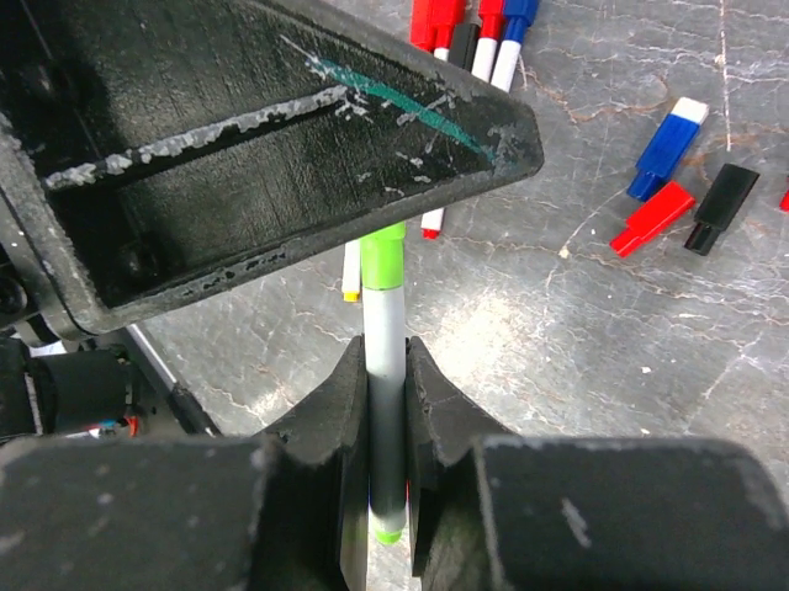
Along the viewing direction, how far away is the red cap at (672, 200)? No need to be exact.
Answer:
~18 centimeters.
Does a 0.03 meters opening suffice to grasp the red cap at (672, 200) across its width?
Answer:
Yes.
